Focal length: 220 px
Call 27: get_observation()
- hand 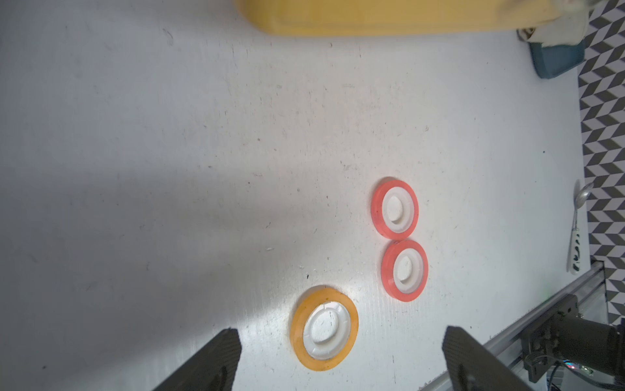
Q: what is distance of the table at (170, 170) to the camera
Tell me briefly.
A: 13.1 cm from the camera.
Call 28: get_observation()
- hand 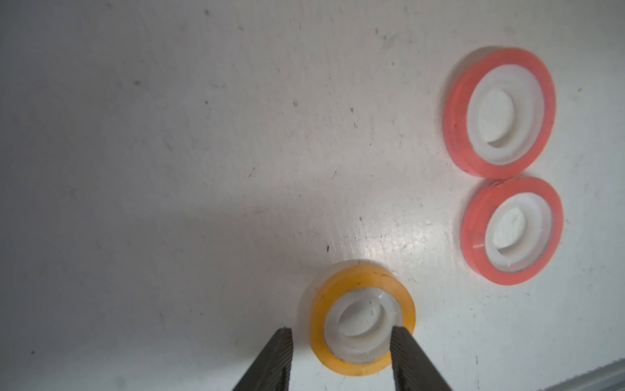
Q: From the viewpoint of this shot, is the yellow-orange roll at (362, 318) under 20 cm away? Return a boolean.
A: True
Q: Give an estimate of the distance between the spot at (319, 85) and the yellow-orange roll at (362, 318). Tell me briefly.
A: It's about 10.8 cm.
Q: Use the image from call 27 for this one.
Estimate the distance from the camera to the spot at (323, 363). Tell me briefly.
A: Looks like 16.9 cm.
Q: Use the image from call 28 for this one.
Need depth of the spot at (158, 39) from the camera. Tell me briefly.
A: Looks like 8.2 cm.
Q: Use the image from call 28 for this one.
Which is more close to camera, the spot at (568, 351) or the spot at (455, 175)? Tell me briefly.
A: the spot at (455, 175)
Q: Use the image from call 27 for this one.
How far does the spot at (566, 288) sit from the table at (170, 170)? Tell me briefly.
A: Just about 64.7 cm.
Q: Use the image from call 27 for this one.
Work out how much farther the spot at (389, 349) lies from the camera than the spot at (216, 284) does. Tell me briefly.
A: The gap is 6.5 cm.
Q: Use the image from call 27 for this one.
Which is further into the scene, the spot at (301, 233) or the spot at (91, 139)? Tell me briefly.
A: The spot at (301, 233) is more distant.
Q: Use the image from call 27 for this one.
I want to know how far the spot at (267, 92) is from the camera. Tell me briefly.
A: Roughly 15.9 cm from the viewpoint.
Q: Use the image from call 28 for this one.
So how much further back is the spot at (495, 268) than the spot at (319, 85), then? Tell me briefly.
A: The spot at (495, 268) is farther by 2.6 cm.
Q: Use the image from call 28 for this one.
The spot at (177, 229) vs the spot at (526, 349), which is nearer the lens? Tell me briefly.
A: The nearer one is the spot at (177, 229).
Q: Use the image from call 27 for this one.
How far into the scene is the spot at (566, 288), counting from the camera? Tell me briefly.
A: Around 41.6 cm.
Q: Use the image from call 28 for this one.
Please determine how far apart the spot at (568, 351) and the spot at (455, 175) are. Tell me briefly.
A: Straight line: 14.8 cm.
